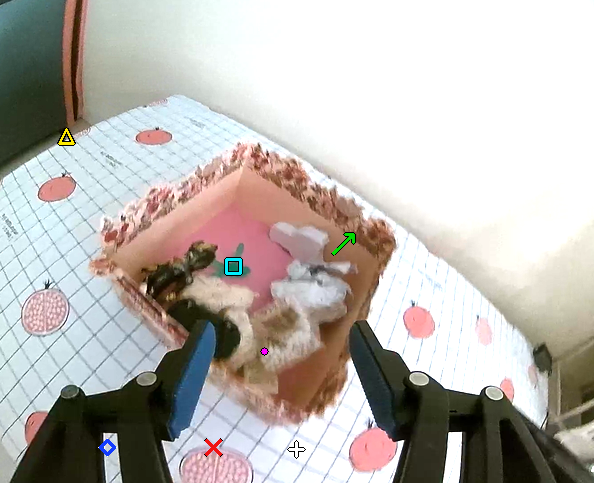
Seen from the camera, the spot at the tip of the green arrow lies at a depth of 0.341m.
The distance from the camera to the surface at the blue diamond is 0.159m.
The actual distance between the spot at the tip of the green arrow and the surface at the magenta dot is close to 0.189m.
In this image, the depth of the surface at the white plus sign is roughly 0.228m.
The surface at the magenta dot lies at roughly 0.214m from the camera.
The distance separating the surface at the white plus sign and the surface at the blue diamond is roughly 0.195m.
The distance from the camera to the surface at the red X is 0.203m.
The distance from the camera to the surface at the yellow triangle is 0.901m.
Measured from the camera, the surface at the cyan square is 0.334m away.
